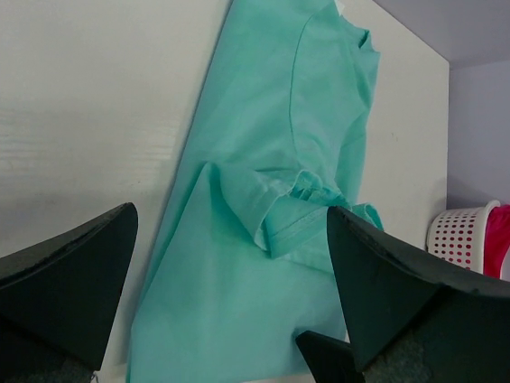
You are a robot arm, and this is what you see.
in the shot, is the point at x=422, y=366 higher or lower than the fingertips Lower.
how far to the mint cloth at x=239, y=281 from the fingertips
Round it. 12 cm.
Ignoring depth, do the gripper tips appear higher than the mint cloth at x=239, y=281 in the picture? Yes.
